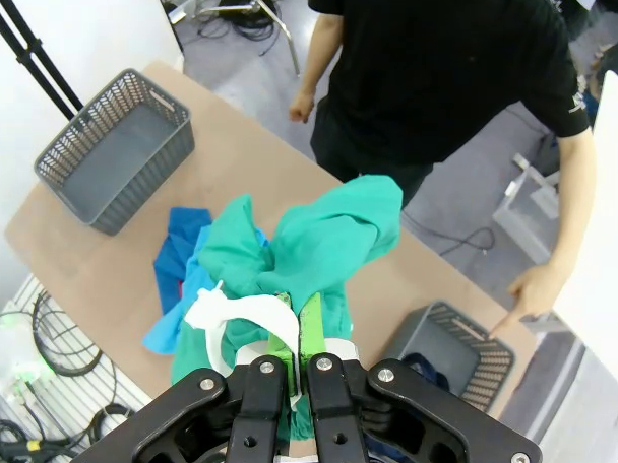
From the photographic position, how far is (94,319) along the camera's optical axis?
66.3 centimetres

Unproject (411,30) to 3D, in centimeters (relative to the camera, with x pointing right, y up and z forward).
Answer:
(15.7, 31.2, 50.2)

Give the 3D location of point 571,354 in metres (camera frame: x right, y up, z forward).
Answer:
(1.513, -0.698, 1.667)

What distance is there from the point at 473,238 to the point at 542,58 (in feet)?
4.807

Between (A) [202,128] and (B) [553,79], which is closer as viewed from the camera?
(B) [553,79]

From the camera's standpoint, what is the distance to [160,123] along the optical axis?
78.2 cm

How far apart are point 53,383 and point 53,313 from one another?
0.602 feet

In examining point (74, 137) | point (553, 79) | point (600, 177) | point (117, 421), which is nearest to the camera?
point (553, 79)

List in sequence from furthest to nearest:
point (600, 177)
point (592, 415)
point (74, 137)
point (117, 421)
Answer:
point (592, 415) > point (600, 177) > point (117, 421) > point (74, 137)

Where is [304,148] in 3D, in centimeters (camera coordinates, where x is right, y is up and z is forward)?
(-2.2, 40.2, 177.3)

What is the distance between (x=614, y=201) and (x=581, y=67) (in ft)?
7.039

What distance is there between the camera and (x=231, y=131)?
0.801 metres

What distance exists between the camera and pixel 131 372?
0.646 metres

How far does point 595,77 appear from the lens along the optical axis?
209.3cm

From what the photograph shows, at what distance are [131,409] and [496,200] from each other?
6.311 feet

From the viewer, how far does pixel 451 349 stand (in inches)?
28.46

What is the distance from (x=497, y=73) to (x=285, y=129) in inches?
54.64

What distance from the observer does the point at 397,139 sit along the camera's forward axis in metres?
0.761

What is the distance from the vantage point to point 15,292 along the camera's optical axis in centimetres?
110.6

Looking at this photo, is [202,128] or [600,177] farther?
[600,177]

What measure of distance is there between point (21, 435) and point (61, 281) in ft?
1.642

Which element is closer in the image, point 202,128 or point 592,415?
point 202,128

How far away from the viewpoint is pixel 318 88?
6.179 feet
